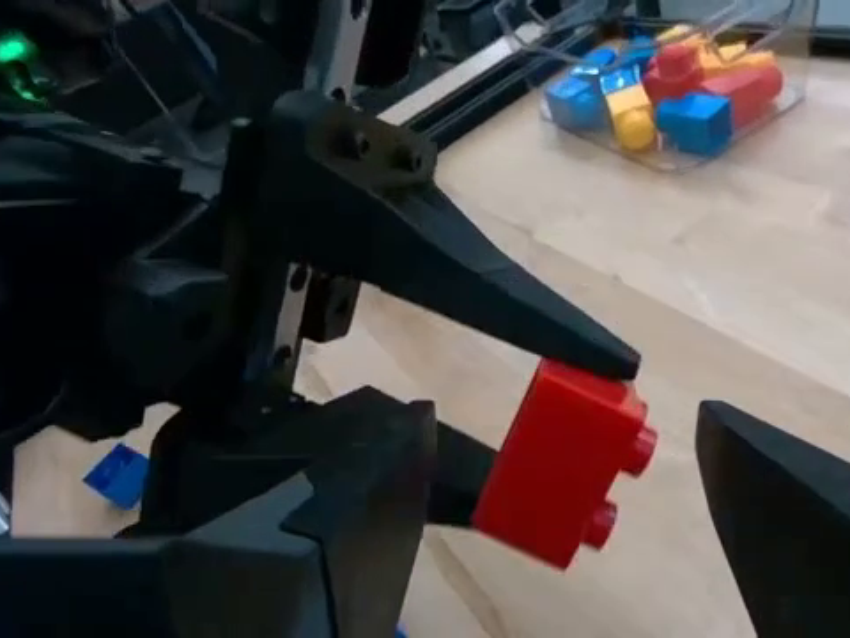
- If this photo were rotated 90 degrees clockwise, would the red block at pixel x=581, y=440 be above or below the small blue block at pixel x=115, y=477?
= below
- Does nudging the small blue block at pixel x=115, y=477 on its right side, as the camera sees it, move it farther or closer, relative to the red block at pixel x=581, y=440?
= farther
- Moving straight at a fixed speed, which of the red block at pixel x=581, y=440 or the small blue block at pixel x=115, y=477 would take the camera more seconds to touch?
= the small blue block
